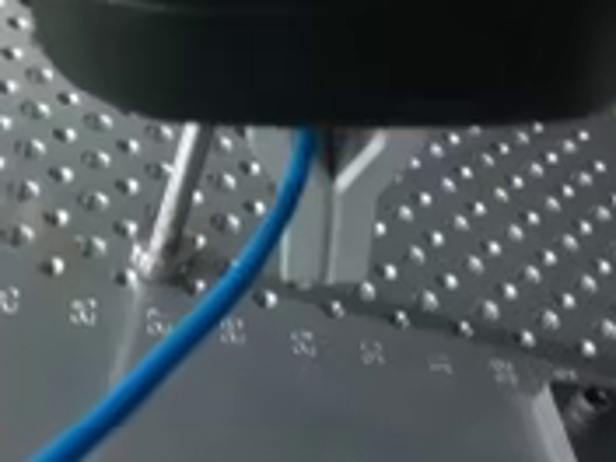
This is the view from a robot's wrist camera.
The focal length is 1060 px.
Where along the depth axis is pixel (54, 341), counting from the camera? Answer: 261 mm
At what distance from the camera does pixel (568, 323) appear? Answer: 332 mm
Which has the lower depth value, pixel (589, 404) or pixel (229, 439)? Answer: Pixel (229, 439)
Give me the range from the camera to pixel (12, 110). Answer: 325 mm
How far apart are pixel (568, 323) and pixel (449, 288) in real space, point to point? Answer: 39 mm
